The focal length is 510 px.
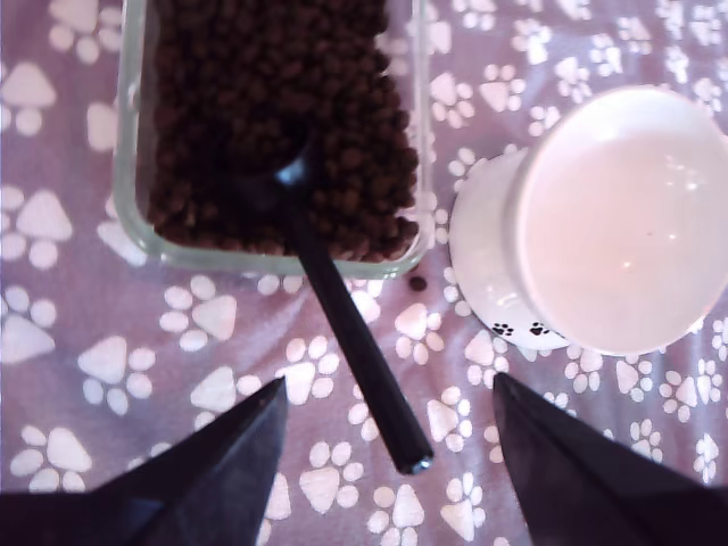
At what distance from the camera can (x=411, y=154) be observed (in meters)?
0.21

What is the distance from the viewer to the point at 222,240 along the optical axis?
0.672 ft

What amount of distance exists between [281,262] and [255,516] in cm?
9.8

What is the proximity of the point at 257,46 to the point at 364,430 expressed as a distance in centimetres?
18.3

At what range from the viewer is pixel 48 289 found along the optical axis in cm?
21.0

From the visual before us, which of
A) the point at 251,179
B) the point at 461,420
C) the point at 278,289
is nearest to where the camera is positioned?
the point at 251,179

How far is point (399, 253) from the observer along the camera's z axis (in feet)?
0.68

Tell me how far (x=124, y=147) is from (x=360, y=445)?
0.17 m

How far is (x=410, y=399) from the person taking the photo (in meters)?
0.27

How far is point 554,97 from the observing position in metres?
0.34

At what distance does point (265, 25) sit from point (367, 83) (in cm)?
4.8

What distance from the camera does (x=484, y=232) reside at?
27.0 centimetres

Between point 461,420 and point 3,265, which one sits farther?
point 461,420

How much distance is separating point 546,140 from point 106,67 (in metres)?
0.20

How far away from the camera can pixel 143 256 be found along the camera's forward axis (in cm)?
22.5

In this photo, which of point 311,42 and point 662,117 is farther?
point 662,117

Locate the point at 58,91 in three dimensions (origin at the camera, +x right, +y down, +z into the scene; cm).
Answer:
(-13.3, -8.0, 21.9)

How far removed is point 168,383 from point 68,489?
0.173 feet

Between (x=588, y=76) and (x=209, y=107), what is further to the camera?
(x=588, y=76)

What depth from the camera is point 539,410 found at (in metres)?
0.11

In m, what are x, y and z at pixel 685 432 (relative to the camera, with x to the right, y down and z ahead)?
(0.212, 0.104, 0.349)

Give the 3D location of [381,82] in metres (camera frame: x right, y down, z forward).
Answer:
(0.004, -0.087, 0.228)

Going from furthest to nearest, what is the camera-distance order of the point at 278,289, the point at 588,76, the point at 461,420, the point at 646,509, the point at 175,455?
the point at 588,76
the point at 461,420
the point at 278,289
the point at 175,455
the point at 646,509
